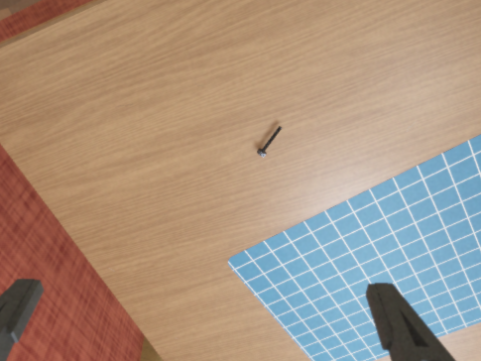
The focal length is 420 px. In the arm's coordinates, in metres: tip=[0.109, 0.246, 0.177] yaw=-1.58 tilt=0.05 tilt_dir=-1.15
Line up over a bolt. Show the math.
Bolt: pixel (268, 143)
Going straight down, the gripper lands at: (210, 58)
Gap right in the image ≈ 0.041 m
Gap up in the image ≈ -0.063 m
Image right, in the arm's axes = (cos(yaw), sin(yaw)) = (cos(-1.58), sin(-1.58)) = (-0.009, -1.000)
Image up, in the arm's axes = (-sin(yaw), cos(yaw)) = (1.000, -0.009)
Move = gap right × image right + gap up × image up = 0.041 × (-0.009, -1.000) + (-0.063) × (1.000, -0.009) = (-0.063, -0.040) m
Target = tip + move = (0.109, 0.246) + (-0.063, -0.040) = (0.046, 0.206) m
Distance to move = √((-0.063)² + (-0.040)²) = 0.075 m
Lined up before the move (within 0.02 m)? 0.075 ≥ 0.02, so no
